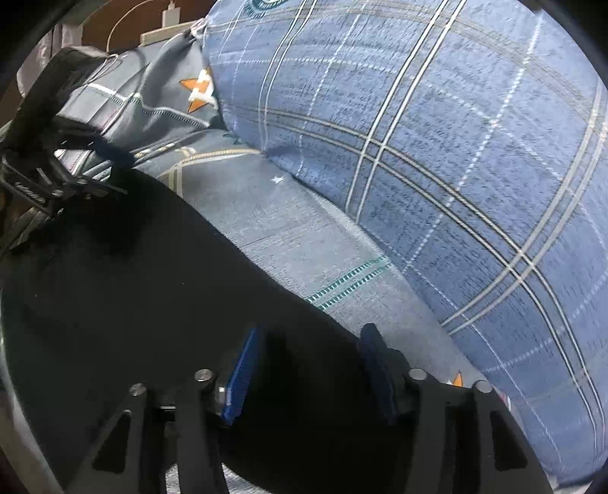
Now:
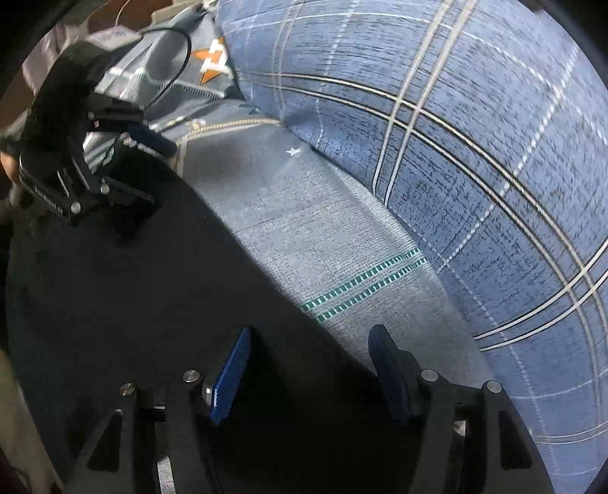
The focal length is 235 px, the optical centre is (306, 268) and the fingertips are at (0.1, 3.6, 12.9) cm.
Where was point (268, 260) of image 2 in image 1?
[269, 268]
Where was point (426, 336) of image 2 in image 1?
[400, 322]
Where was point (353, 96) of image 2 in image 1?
[331, 134]
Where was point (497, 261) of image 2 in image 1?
[449, 256]
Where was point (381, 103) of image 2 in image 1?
[354, 141]
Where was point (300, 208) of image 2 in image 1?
[289, 227]
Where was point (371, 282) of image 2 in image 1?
[352, 281]
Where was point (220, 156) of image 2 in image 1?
[215, 182]
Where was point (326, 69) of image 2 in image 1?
[309, 110]
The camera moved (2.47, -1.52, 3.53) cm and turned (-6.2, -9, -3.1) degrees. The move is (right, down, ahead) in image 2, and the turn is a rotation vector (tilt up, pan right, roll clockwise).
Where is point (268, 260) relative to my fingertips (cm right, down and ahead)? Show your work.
Match in image 1: (269, 268)
Lens distortion: small
With the camera's turn undone = (269, 268) rotated by (6.2, 9, 3.1) degrees = (307, 242)
Shift in x = 307 − 268 = 39 px
Pixels from centre = 307 − 306 = 1 px
Depth = (focal length × move right − pixels from centre × move ahead) ÷ shift = (235 × 2.47 − 1 × 3.53) ÷ 39 = (580.45 − 3.53) ÷ 39 = 576.92 ÷ 39 = 14.8 cm
Right of the camera = (x − centre x) × depth ÷ focal length = (268 − 306) × 14.8 ÷ 235 = -2.4 cm
Down from the camera = (y − centre y) × depth ÷ focal length = (260 − 268) × 14.8 ÷ 235 = -0.5 cm
From the fingertips = (right, down, depth) − fingertips = (-2.4, -0.5, 14.8) − (0.1, 3.6, 12.9) = (-2.5, -4.1, 1.9) cm
Between the fingers? no
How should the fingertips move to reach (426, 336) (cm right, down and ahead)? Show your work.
Match in image 1: (400, 322)
Lens distortion: too large to triangulate
Depth ≈ 13.8 cm
Right of the camera ≈ 8.1 cm
Down from the camera ≈ 4.6 cm
From the fingertips = (right, down, depth) − fingertips = (8.1, 4.6, 13.8) − (0.1, 3.6, 12.9) = (8.0, 1.0, 0.9) cm
Between the fingers? no
